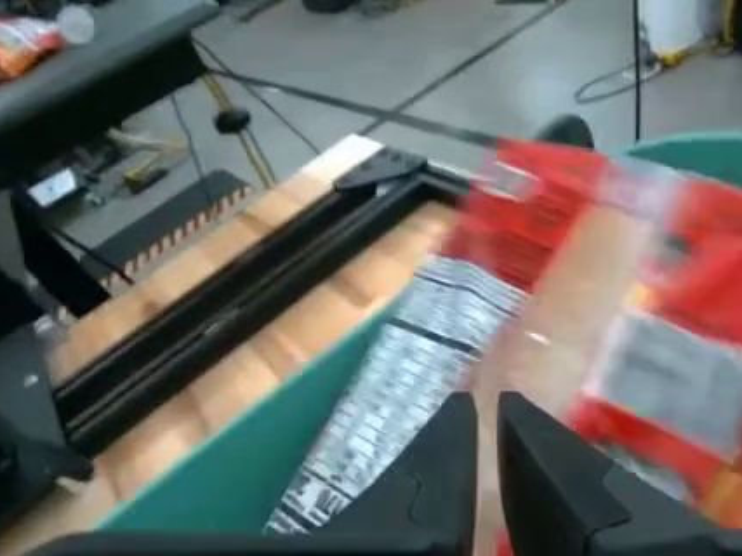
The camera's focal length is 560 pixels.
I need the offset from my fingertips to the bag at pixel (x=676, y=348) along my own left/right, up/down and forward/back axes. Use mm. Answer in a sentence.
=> Seen from the gripper's frame, the fingertips reach the bag at pixel (x=676, y=348) by moving 46 millimeters right, 2 millimeters up and 26 millimeters forward.
